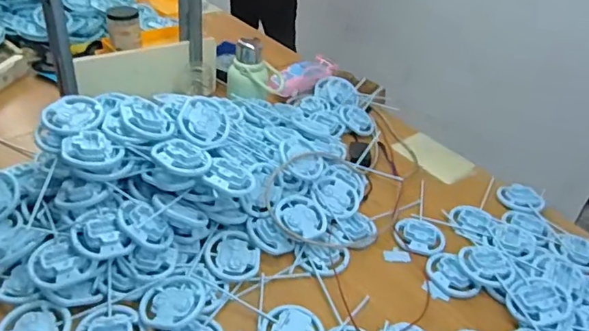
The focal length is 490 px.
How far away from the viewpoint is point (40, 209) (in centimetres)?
89.5

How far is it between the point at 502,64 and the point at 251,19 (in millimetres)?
1314

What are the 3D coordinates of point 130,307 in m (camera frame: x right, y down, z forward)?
(-0.272, 0.235, 0.818)

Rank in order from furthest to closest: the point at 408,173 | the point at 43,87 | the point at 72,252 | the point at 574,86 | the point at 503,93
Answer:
the point at 503,93 → the point at 574,86 → the point at 43,87 → the point at 408,173 → the point at 72,252

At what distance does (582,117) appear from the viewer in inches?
85.32

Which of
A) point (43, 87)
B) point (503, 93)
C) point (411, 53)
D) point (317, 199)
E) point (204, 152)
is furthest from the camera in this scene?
point (411, 53)

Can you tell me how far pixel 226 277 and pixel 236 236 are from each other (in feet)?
0.31

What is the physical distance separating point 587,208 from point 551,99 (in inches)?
26.96

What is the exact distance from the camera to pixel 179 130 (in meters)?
0.95

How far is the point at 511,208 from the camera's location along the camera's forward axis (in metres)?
1.17

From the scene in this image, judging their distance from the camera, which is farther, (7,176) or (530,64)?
(530,64)

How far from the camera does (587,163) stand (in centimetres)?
214.9

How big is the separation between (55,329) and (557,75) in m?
2.25

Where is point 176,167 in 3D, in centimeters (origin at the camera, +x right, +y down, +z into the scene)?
(-20.5, 0.4, 85.9)

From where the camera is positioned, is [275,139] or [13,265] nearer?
[13,265]

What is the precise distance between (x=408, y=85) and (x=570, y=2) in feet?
3.10

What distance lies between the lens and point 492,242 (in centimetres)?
103.7

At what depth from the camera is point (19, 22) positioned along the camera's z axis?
5.172 ft

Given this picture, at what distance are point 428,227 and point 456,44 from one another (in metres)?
1.82

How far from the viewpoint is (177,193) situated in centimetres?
90.9

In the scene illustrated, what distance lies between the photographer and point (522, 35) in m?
2.34

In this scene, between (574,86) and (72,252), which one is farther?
(574,86)

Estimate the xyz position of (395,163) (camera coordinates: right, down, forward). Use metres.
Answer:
(0.266, -0.005, 1.306)
